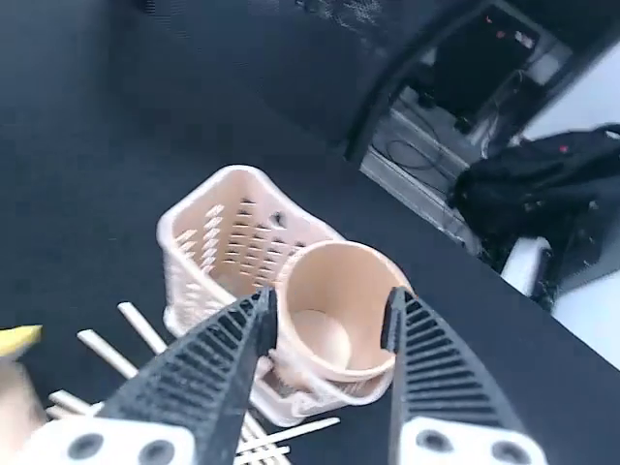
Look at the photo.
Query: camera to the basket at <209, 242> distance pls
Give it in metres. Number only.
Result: 0.320
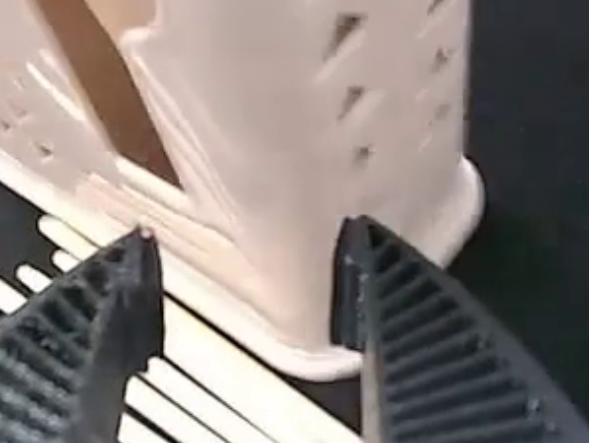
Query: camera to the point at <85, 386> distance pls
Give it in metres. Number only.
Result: 0.102
